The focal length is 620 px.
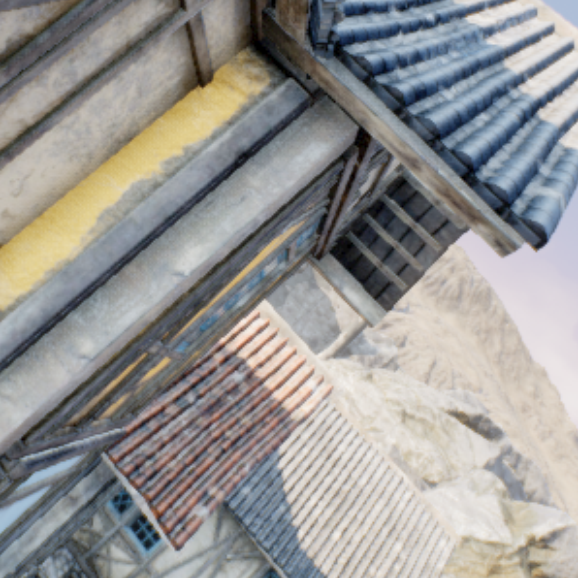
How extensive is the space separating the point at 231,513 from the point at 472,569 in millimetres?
24969

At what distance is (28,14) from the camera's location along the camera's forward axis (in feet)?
7.29

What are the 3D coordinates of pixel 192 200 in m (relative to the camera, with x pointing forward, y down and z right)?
(3.72, -0.55, -0.59)

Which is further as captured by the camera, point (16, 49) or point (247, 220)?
point (247, 220)

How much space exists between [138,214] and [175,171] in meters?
0.36

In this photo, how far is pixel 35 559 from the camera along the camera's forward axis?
10391 millimetres

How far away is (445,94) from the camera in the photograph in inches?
153

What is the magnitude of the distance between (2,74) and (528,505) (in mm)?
40441

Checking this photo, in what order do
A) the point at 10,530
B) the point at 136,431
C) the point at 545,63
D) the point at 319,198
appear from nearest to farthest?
the point at 319,198
the point at 545,63
the point at 10,530
the point at 136,431

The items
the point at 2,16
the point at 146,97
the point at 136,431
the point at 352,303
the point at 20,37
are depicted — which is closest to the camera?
the point at 2,16

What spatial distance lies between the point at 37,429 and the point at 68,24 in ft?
8.38

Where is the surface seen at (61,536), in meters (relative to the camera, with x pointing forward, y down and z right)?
(10.39, 3.86, -3.69)

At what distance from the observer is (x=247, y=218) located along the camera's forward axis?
3814 mm

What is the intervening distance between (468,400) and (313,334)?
14763 millimetres

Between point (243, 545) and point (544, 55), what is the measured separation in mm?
10875

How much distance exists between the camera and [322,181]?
4.22 meters

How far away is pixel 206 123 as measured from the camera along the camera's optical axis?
3798 millimetres

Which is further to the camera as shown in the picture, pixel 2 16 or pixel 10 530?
pixel 10 530

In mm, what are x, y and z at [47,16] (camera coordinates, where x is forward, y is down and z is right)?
(2310, -1113, -986)

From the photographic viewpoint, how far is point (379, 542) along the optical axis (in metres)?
14.2

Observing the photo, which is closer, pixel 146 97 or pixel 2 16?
pixel 2 16

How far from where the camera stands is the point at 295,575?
41.8 ft

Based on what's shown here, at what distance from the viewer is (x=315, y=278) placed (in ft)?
166
